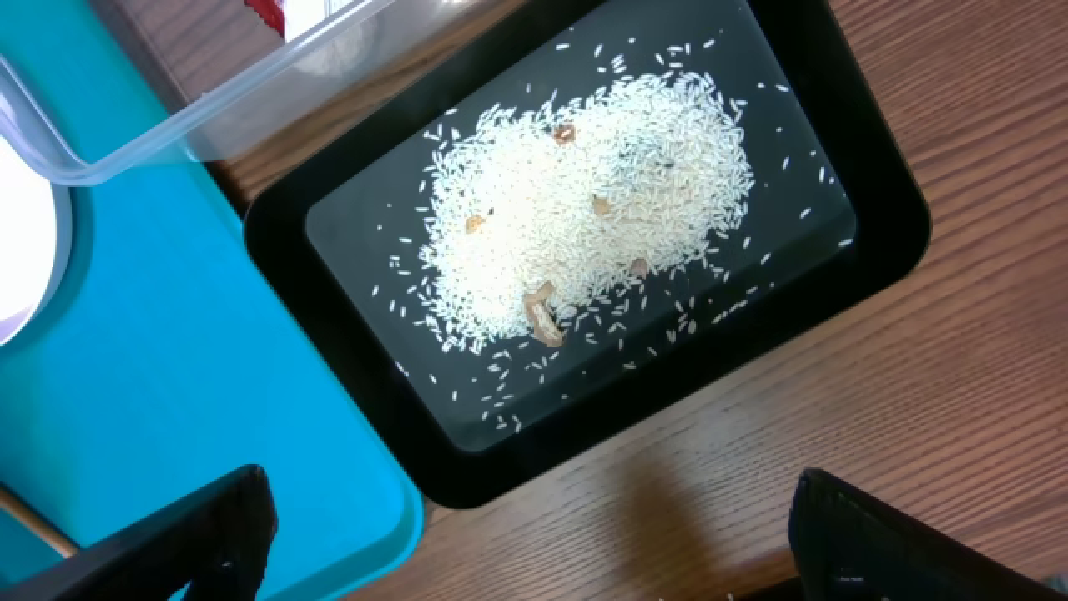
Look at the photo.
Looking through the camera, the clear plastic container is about 18.9 cm away.
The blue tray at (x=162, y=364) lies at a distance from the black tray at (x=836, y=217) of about 38.2 cm.
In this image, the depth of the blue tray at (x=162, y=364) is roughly 31.4 cm.
